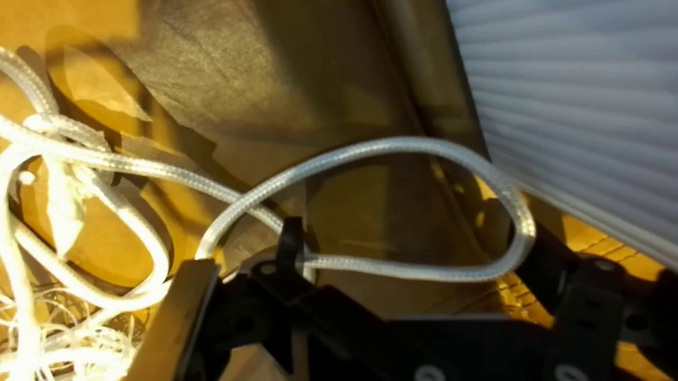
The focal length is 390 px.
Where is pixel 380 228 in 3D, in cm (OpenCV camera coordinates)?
(2.0, 1.8, 18.4)

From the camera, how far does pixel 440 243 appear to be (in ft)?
0.62

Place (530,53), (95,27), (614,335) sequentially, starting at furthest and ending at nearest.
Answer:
(95,27) → (530,53) → (614,335)

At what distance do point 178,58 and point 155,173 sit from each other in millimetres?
47

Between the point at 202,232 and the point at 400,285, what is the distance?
9.9cm

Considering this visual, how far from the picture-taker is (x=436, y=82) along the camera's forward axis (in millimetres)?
161

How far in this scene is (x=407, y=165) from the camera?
0.580 ft

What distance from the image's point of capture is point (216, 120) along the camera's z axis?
160mm

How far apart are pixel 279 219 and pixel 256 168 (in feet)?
0.08

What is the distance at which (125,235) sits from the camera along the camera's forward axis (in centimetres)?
17.1

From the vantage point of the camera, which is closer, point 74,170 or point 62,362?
point 74,170

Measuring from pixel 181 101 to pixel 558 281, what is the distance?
152 millimetres

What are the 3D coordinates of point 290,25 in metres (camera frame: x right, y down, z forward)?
(-0.019, -0.066, 0.154)

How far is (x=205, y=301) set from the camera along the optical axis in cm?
9.9

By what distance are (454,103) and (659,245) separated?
89 millimetres

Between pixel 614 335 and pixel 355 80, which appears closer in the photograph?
pixel 614 335

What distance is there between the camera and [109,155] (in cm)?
15.2

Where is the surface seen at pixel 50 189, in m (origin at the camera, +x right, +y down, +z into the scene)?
(-0.118, 0.000, 0.160)

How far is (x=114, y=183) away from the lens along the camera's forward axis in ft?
0.54

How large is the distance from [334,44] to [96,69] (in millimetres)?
93

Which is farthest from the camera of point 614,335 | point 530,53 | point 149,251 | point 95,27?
point 149,251

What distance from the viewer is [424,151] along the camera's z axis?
161 mm

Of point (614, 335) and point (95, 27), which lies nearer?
point (614, 335)
